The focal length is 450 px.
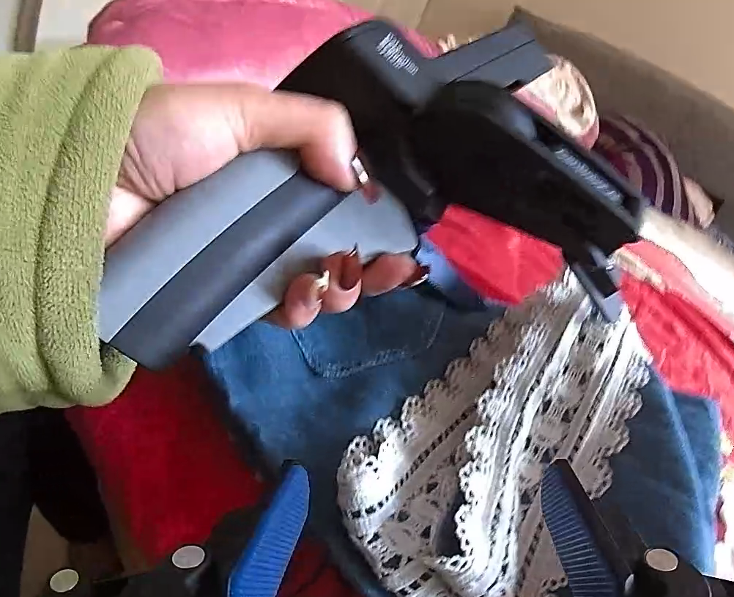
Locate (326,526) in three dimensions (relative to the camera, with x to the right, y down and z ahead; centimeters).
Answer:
(-1.6, 7.9, 14.4)

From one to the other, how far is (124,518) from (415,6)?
3246mm

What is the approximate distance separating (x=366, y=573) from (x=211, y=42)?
752 mm

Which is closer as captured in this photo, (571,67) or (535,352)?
(535,352)

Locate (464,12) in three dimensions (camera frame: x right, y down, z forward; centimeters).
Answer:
(55.0, -186.2, 244.4)

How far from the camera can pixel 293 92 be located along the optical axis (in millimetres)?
137

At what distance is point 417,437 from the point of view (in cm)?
17.2

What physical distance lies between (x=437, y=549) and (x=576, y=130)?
1.527 meters

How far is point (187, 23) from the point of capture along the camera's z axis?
616mm

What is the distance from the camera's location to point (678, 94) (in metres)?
1.614

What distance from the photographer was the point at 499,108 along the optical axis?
4.78 inches

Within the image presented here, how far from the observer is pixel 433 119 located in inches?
4.99

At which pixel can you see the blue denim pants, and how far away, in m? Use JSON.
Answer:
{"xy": [349, 398], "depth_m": 0.188}

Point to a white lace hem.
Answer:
(495, 464)

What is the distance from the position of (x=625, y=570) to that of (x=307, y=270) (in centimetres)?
11.8

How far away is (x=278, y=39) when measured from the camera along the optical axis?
2.176 feet

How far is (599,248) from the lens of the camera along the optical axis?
0.147 m

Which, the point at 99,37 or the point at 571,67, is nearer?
the point at 99,37

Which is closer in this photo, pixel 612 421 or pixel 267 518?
pixel 267 518
